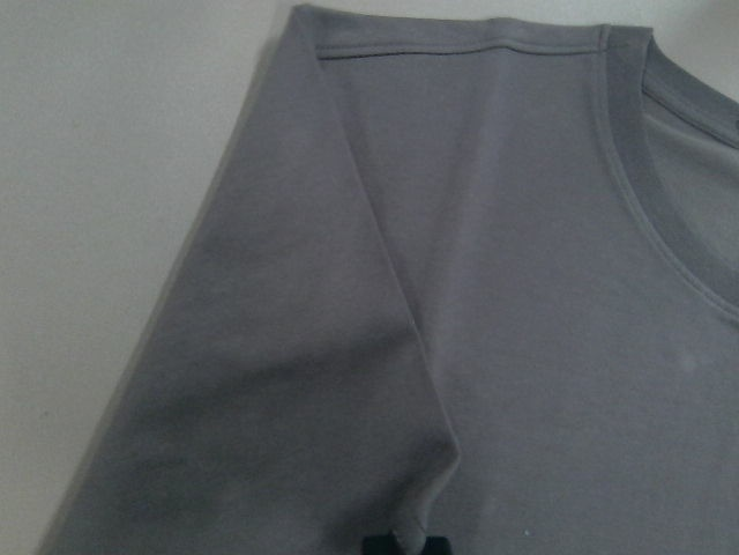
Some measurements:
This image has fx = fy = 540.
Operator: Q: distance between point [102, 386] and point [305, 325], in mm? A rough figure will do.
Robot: 64 mm
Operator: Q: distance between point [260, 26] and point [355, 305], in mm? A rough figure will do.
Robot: 108 mm
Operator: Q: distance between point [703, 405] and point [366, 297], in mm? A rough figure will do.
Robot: 143 mm
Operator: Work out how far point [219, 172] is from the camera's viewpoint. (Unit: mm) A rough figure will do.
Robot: 182 mm
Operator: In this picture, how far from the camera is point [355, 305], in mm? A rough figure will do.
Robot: 184 mm
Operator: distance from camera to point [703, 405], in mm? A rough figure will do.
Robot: 213 mm
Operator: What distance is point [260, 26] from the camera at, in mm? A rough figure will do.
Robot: 196 mm
